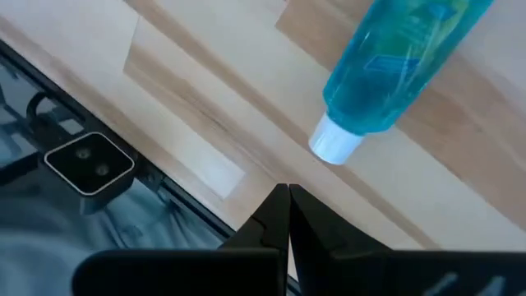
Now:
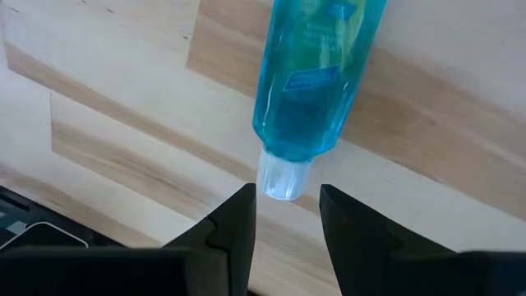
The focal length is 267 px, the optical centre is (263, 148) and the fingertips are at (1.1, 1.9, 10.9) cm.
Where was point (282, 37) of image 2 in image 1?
[379, 22]
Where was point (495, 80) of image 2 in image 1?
out of view
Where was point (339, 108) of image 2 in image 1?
[406, 98]
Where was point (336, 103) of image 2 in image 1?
[405, 92]
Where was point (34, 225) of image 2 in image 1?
[91, 134]
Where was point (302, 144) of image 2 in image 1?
[361, 120]
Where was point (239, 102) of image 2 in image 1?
[313, 69]
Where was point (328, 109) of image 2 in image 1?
[396, 96]
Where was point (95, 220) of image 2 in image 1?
[143, 143]
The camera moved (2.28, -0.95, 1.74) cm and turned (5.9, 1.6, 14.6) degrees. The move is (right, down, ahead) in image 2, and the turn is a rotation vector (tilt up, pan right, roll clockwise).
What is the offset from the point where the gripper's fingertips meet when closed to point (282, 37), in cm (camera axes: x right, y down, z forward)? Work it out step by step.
In image 1: (379, 22)
Lens distortion: small
With the camera's turn undone = (379, 22) rotated by (-5.9, -1.6, -14.6) degrees = (335, 33)
Shift in x = 335 − 282 = 53 px
Pixels from centre = 335 − 263 = 72 px
Depth = (focal length × move right − pixels from centre × move ahead) ÷ shift = (267 × 2.28 − 72 × 1.74) ÷ 53 = (608.76 − 125.28) ÷ 53 = 483.48 ÷ 53 = 9.1 cm
Right of the camera = (x − centre x) × depth ÷ focal length = (282 − 263) × 9.1 ÷ 267 = 0.6 cm
Down from the camera = (y − centre y) × depth ÷ focal length = (37 − 148) × 9.1 ÷ 267 = -3.8 cm
Offset = (right, down, depth) − fingertips = (0.6, -3.8, 9.1) − (1.1, 1.9, 10.9) = (-0.5, -5.7, -1.8) cm
Between the fingers? no
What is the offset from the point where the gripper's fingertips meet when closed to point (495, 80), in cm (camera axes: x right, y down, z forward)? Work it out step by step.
In image 1: out of view, so can't triangulate
Estimated depth ≈ 9.6 cm
Right of the camera = (x − centre x) × depth ÷ focal length = (495 − 263) × 9.6 ÷ 267 = 8.3 cm
Down from the camera = (y − centre y) × depth ÷ focal length = (80 − 148) × 9.6 ÷ 267 = -2.4 cm
Offset = (right, down, depth) − fingertips = (8.3, -2.4, 9.6) − (1.1, 1.9, 10.9) = (7.2, -4.3, -1.3) cm
Between the fingers? no
